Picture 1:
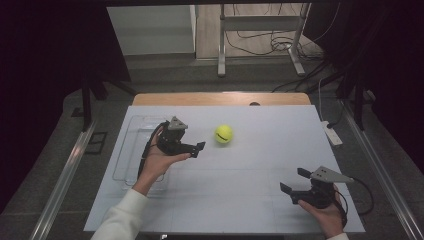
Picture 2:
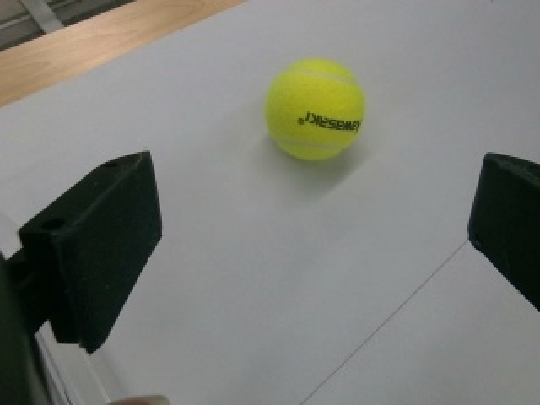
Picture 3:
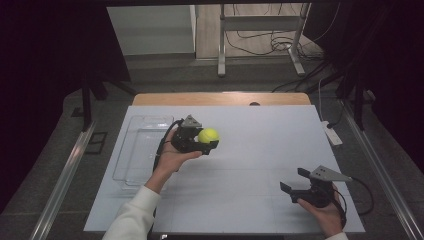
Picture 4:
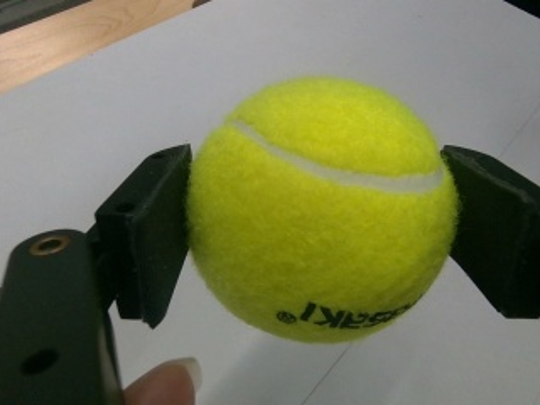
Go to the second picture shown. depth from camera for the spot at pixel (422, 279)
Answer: 21.9 cm
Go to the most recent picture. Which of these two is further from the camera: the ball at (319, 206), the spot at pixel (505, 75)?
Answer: the spot at pixel (505, 75)
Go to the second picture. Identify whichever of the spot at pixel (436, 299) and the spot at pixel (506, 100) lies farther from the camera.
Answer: the spot at pixel (506, 100)
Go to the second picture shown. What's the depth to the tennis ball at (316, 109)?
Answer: 21.5 cm
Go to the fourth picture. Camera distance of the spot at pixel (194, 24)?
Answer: 34.0 cm
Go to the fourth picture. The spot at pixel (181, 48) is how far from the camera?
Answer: 32.2 cm
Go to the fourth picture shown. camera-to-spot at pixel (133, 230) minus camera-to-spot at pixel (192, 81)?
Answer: -22.4 cm
